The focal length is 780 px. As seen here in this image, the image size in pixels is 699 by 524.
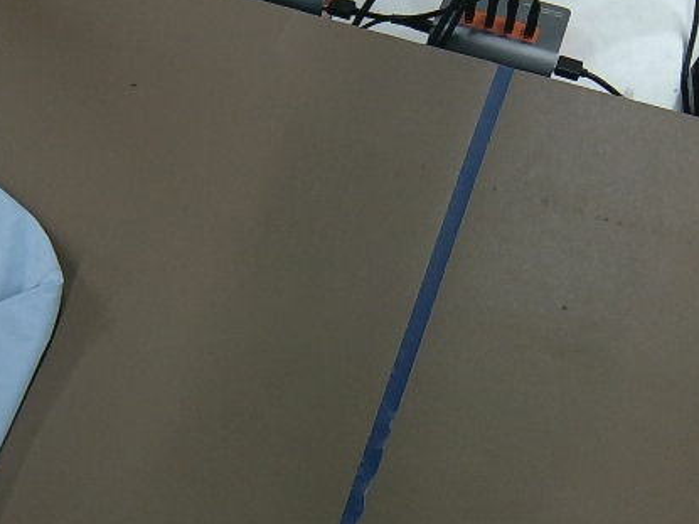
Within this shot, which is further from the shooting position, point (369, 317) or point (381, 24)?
point (381, 24)

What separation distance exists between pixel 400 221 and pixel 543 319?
0.100 m

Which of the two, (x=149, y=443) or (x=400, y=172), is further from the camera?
(x=400, y=172)

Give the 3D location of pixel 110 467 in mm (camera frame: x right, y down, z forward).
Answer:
(-132, 114, 428)

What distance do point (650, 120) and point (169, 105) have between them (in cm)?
29.2

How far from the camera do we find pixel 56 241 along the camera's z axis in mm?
471

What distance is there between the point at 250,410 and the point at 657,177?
0.888 feet

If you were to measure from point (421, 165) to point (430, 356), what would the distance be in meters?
0.115

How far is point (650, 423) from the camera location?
41.4 centimetres

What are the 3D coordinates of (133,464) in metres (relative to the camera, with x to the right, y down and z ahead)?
(-0.119, 0.112, 0.427)

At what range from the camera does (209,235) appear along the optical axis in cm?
46.5

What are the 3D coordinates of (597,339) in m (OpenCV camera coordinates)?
(0.138, 0.043, 0.430)

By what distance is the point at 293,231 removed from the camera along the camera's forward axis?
1.514ft

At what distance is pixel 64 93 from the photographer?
0.499 metres

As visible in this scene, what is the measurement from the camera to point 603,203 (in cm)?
45.2

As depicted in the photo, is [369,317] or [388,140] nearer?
[369,317]

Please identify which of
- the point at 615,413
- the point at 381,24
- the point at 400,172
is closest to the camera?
the point at 615,413

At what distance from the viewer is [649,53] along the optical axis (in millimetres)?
591

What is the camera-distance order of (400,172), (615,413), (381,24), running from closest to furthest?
(615,413), (400,172), (381,24)

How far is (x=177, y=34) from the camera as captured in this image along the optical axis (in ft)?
1.657

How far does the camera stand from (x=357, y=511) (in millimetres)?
411

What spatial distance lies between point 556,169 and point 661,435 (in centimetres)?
16.2

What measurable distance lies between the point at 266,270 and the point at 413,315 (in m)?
0.089
